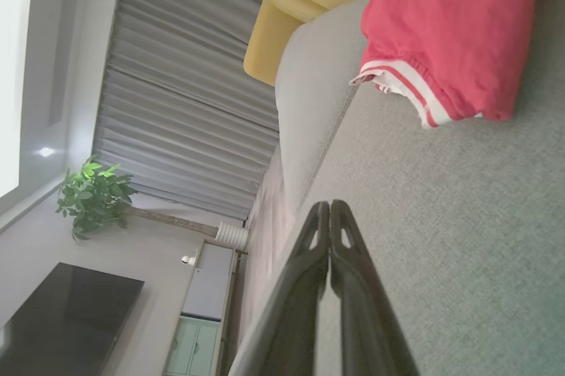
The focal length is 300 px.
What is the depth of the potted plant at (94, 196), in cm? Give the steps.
Real span ≈ 73.6 cm
Edge pixels: (58, 208), (128, 185)
Span in the image = √((128 - 58)² + (208 - 185)²) = 74 px
Distance from the camera = focal length × real span / span in the image = 300 × 73.6 / 74 = 298.4 cm
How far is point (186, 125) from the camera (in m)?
3.609
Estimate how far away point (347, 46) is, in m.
0.618
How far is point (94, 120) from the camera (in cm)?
338.9
